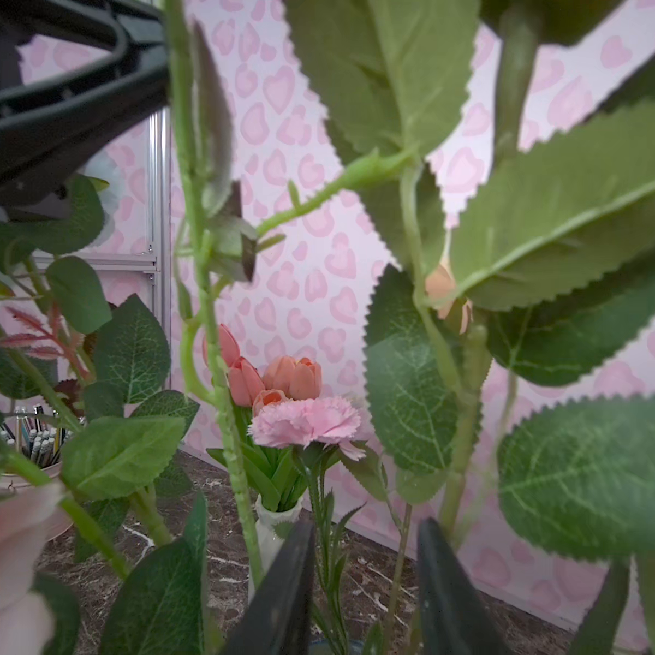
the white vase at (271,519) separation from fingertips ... 0.345 m
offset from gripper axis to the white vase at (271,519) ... left by 0.102 m, down by 0.259 m
